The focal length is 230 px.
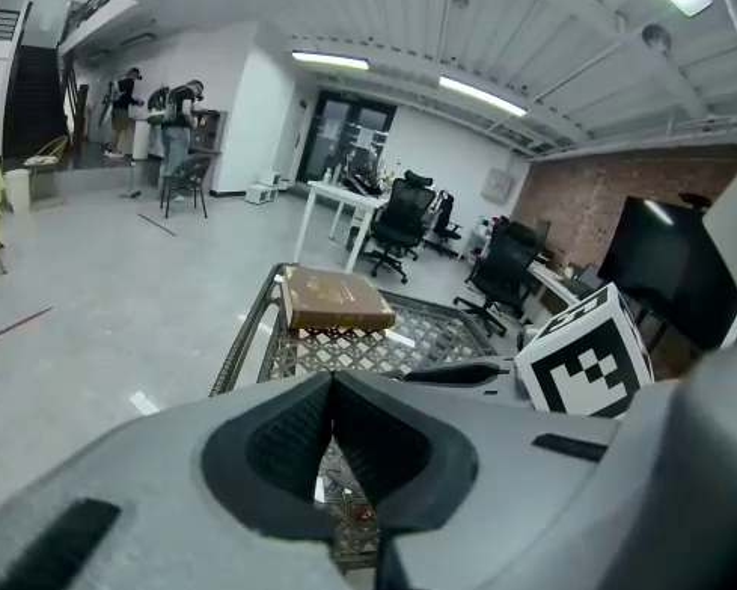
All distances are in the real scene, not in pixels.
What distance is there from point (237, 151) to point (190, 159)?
1.006 metres

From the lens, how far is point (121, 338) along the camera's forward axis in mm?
695

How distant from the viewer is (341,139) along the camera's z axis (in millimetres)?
4313

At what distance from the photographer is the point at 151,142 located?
7.686 ft

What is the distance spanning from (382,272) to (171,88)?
14.905ft

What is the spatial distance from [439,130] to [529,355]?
5243 mm

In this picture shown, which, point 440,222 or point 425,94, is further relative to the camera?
point 440,222

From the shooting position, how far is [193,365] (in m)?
0.826

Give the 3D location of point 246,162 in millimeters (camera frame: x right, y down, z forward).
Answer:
(-1954, -2155, 2971)

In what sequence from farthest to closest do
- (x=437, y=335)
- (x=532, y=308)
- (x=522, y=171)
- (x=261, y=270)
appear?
(x=522, y=171) > (x=532, y=308) > (x=261, y=270) > (x=437, y=335)

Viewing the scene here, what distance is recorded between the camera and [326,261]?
229.6cm

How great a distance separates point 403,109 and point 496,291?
4.193m

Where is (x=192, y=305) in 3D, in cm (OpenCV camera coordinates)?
(-100.1, 9.1, 107.9)

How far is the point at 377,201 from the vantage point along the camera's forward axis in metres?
1.948

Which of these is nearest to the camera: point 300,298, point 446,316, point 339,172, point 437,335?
point 300,298

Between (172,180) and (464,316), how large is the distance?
276.7 cm

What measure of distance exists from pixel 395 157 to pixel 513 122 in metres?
2.336

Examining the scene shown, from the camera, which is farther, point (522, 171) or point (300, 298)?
point (522, 171)

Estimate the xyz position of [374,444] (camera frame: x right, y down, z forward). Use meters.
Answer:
(0.004, 0.060, 0.087)

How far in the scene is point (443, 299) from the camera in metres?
2.588

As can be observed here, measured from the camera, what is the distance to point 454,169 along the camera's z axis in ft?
13.778

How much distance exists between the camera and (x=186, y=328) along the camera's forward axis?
0.951m

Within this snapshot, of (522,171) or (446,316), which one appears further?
(522,171)
